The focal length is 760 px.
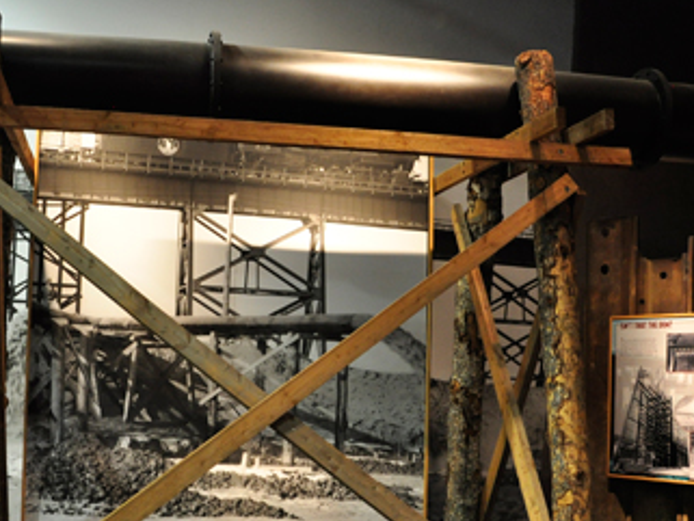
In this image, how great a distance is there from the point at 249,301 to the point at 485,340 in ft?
4.95

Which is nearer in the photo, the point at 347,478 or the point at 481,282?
the point at 347,478

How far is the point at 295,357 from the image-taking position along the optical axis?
476 cm

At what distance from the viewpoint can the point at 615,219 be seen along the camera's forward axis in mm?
6010

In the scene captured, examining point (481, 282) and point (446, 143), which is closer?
point (446, 143)

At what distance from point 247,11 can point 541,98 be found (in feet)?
8.85

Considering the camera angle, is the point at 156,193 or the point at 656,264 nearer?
the point at 156,193

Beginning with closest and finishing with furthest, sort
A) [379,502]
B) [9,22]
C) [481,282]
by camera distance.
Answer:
[379,502] → [481,282] → [9,22]

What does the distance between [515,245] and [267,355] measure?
7.47 ft

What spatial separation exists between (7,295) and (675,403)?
478 cm

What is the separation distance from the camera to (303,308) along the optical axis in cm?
482

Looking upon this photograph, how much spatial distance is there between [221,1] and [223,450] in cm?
377

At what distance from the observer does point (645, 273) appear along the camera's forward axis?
596 cm

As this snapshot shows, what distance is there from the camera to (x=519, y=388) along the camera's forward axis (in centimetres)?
463

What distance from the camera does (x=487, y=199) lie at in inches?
184

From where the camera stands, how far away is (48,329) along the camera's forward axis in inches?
173

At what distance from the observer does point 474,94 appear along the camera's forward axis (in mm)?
4403

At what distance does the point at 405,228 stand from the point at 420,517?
2139 mm

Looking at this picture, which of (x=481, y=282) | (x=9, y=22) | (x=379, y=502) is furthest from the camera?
(x=9, y=22)

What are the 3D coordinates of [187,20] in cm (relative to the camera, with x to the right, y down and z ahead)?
(-119, -177, 564)

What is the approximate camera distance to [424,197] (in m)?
4.97

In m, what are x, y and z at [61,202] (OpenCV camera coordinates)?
(-1.72, -0.35, 4.48)

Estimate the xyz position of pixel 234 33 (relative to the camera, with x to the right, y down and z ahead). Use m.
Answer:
(-0.84, -1.68, 5.68)
